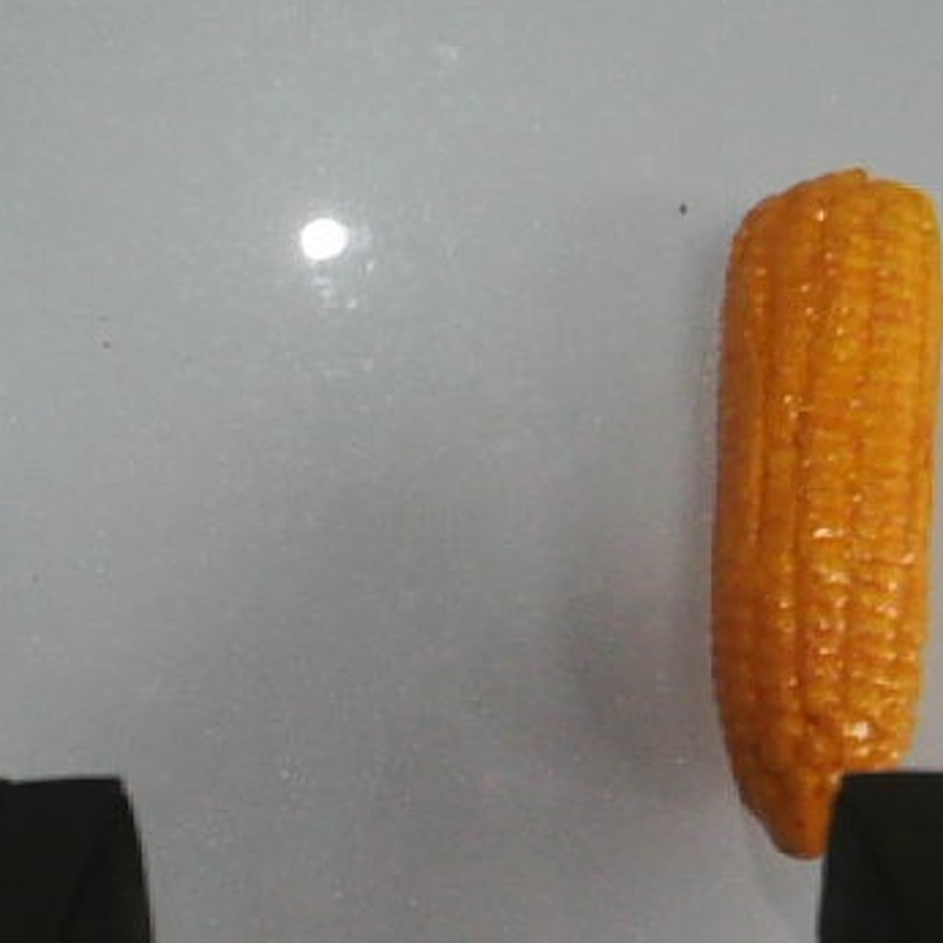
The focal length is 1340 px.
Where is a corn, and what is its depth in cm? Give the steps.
Location: (832, 317)
Opposite edges: (808, 855), (840, 171)
Span in the image = sqrt((840 - 808)**2 + (855 - 171)**2) = 685 px
Real span ~ 13.4 cm
Depth = focal length * real span / span in the image = 1340 * 13.4 / 685 = 26.2 cm
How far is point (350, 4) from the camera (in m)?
0.347
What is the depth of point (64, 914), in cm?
9.1
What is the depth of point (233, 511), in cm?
30.3
